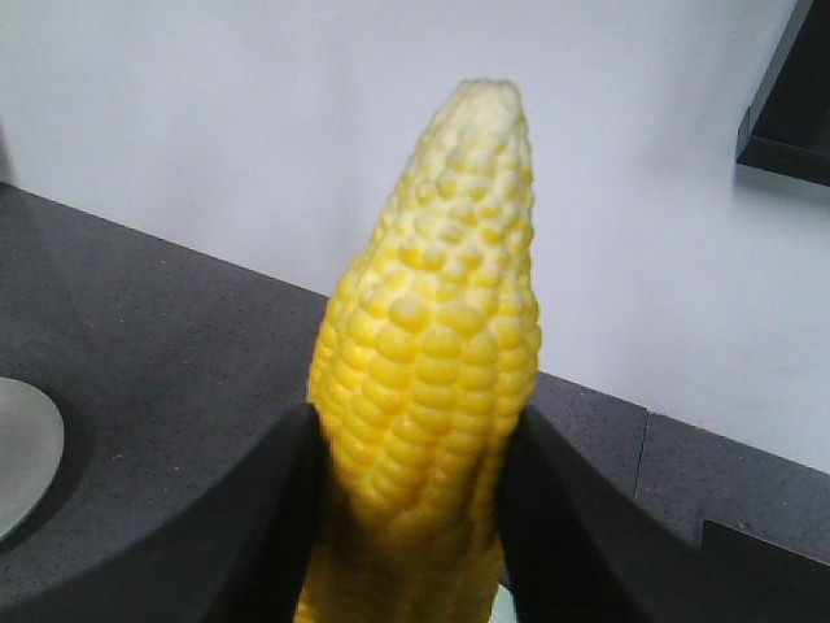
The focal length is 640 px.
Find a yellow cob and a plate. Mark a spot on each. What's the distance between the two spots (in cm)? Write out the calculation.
Yellow cob: pixel (424, 364), depth ≈ 9.6 cm
Plate: pixel (30, 415), depth ≈ 56.1 cm
Gap across the image ≈ 35.3 cm
Depth gap = 56.1 - 9.6 = 46.5 cm
Total distance = √(gap across the image² + depth gap²) = √(35.3² + 46.5²) = 58.4 cm
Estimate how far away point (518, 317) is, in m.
0.100
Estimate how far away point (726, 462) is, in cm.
58.5
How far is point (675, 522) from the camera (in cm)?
53.9
